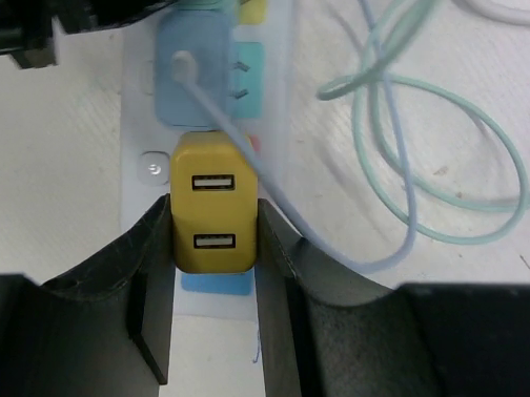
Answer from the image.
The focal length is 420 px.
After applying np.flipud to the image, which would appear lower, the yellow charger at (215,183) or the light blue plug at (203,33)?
the light blue plug
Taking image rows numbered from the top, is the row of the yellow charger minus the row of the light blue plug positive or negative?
positive
